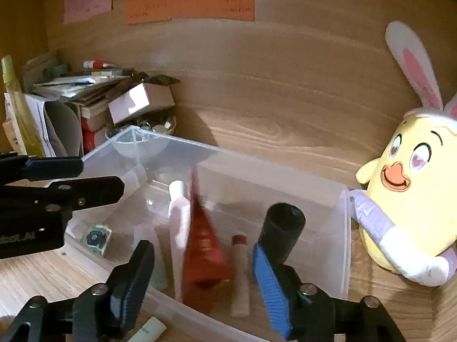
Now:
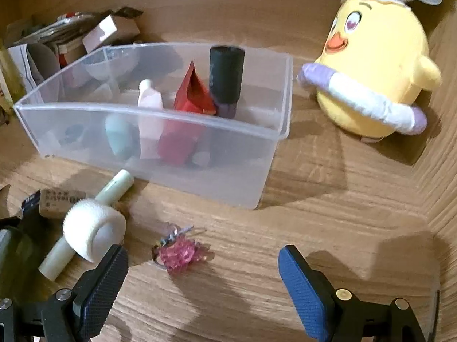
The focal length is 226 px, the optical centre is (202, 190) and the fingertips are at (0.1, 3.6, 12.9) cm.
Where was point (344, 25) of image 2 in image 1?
[409, 158]
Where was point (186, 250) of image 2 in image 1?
out of view
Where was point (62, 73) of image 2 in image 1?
[89, 157]
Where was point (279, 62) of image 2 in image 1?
[332, 191]
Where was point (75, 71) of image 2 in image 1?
[102, 151]
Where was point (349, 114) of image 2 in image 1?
[389, 263]
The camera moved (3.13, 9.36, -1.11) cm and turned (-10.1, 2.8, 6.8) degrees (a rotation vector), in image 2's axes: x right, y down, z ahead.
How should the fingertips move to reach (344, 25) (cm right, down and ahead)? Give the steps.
Match in image 1: (409, 158)
Lens distortion: too large to triangulate
Depth by eye ≈ 14.9 cm
Right of the camera ≈ 14.8 cm
Down from the camera ≈ -17.1 cm
From the fingertips = (right, down, depth) - fingertips = (14.8, -17.1, 14.9) - (0.1, 3.6, 12.9) = (14.7, -20.7, 2.0) cm
Between the fingers? no
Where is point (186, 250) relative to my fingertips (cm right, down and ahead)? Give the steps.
Match in image 1: out of view, so can't triangulate
Depth by eye ≈ 14.4 cm
Right of the camera ≈ -1.0 cm
Down from the camera ≈ 4.0 cm
From the fingertips = (right, down, depth) - fingertips = (-1.0, 4.0, 14.4) - (0.1, 3.6, 12.9) = (-1.1, 0.4, 1.5) cm
Between the fingers? maybe
